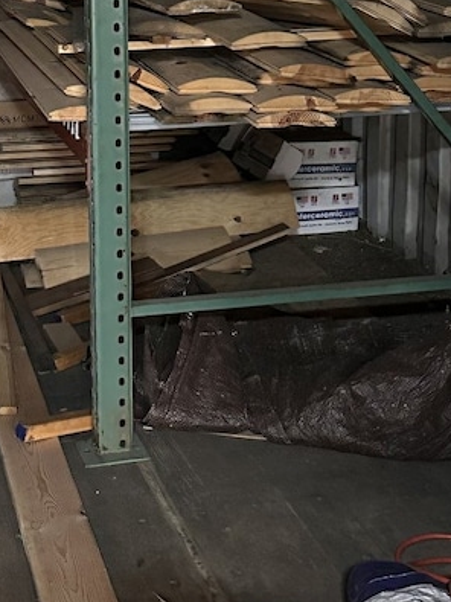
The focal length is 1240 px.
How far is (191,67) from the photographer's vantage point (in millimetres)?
3779

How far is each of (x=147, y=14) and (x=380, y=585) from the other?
1.98m

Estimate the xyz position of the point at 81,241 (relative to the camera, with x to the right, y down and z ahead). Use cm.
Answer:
(-59, -24, 507)

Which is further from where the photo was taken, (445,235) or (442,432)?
(445,235)

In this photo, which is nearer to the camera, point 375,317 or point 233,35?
point 233,35

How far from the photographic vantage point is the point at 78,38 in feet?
14.3

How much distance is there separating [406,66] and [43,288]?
1.87m

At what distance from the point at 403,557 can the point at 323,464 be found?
0.55 m

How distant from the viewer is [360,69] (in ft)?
12.4

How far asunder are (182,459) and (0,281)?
1587mm

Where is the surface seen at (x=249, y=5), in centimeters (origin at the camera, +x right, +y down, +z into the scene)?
(9, -104, 431)

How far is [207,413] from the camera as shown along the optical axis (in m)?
4.17

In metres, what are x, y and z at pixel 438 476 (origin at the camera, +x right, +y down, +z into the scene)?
(0.65, 0.53, 3.96)

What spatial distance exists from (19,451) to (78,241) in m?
1.30

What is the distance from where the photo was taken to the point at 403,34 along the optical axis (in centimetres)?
400

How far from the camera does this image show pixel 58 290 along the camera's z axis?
4976 mm

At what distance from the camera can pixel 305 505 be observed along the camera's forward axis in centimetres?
378

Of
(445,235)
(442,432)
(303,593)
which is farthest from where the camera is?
(445,235)

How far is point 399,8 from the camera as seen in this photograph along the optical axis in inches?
153

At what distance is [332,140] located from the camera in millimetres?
5885

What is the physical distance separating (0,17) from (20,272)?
3.71ft

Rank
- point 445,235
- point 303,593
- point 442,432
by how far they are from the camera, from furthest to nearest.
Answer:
point 445,235
point 442,432
point 303,593

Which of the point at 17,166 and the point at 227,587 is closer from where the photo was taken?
the point at 227,587
